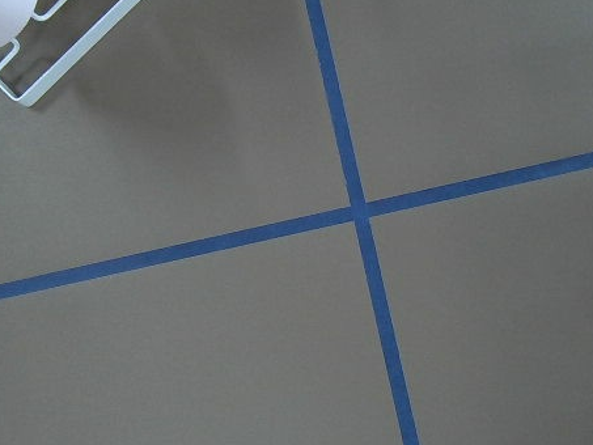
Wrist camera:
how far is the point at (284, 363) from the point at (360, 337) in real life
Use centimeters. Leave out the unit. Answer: 5.2
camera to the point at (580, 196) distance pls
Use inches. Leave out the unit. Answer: 15.0
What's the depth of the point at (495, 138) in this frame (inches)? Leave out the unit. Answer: 15.4
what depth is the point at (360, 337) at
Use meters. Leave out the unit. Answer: 0.388
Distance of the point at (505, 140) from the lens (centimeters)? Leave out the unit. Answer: 39.0
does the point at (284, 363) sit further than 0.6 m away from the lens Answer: No.
